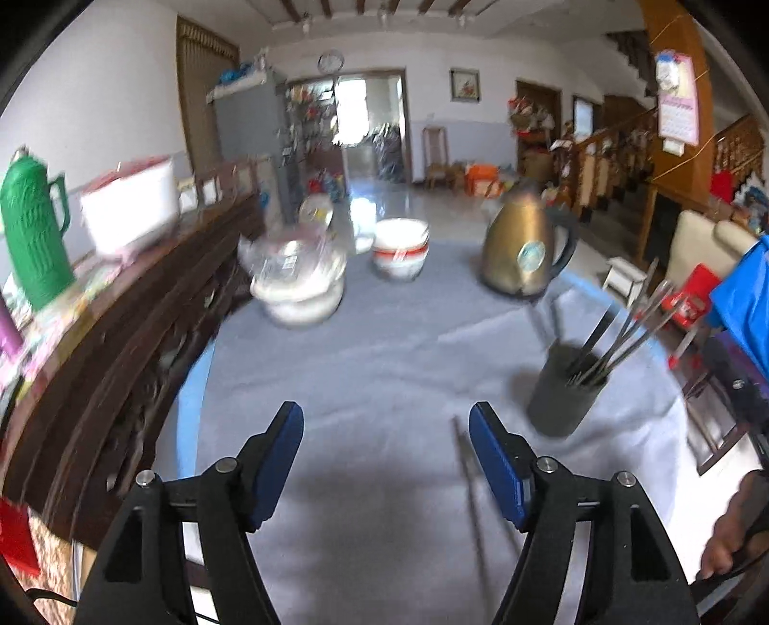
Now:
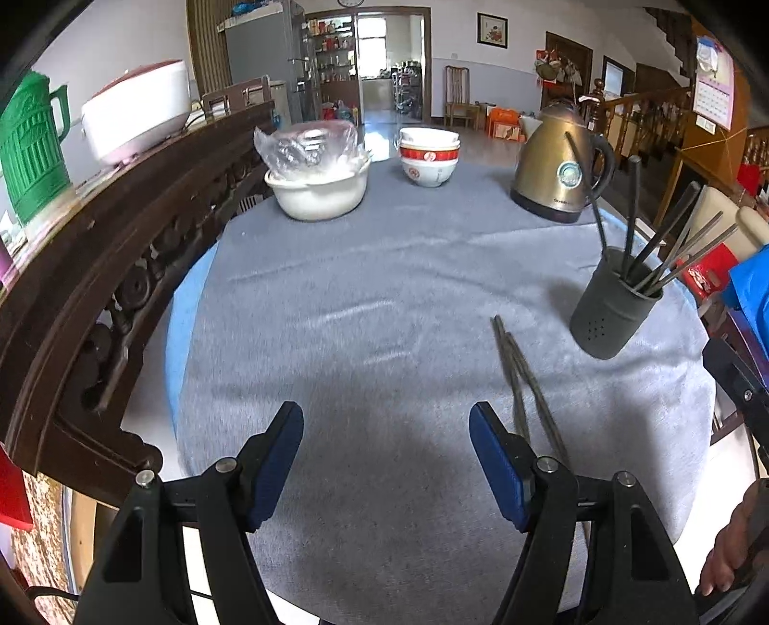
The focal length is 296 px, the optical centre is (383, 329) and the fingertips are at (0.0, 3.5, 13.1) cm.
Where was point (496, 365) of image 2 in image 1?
[452, 465]
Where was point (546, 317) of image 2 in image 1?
[504, 408]
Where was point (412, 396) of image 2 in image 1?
[385, 491]
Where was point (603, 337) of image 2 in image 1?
[558, 420]
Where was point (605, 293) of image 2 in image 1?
[554, 386]
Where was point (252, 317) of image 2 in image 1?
[247, 423]
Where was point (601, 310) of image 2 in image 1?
[549, 403]
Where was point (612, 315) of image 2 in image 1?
[559, 406]
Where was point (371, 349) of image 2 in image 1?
[349, 453]
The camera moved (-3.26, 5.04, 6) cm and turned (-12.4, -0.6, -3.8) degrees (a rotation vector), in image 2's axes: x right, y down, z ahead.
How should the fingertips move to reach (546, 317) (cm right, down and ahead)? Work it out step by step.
Same point in image 1: (504, 408)
Lens distortion: too large to triangulate
Depth by eye: about 30.4 cm
Right of the camera: about 18.7 cm
Down from the camera: about -1.3 cm
From the fingertips = (right, down, depth) - fingertips = (18.7, -1.3, 30.4) - (0.0, 3.5, 13.1) = (18.7, -4.8, 17.3) cm
Between the fingers? no
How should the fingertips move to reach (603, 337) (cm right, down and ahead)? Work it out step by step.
Same point in image 1: (558, 420)
Lens distortion: too large to triangulate
Depth by eye: about 24.3 cm
Right of the camera: about 22.7 cm
Down from the camera: about 0.8 cm
From the fingertips = (right, down, depth) - fingertips = (22.7, 0.8, 24.3) - (0.0, 3.5, 13.1) = (22.7, -2.7, 11.2) cm
Between the fingers? no
